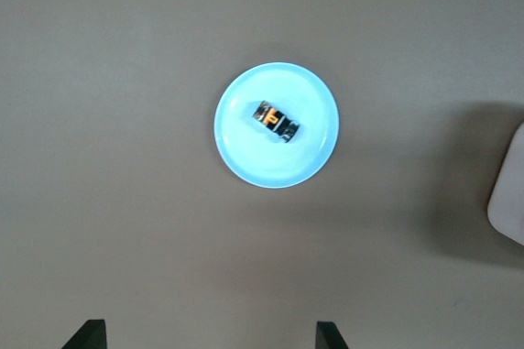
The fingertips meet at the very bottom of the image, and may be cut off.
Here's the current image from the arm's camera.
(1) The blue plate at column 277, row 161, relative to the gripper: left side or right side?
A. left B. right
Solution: B
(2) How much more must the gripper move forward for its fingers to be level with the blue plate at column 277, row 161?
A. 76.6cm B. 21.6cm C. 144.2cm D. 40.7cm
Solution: D
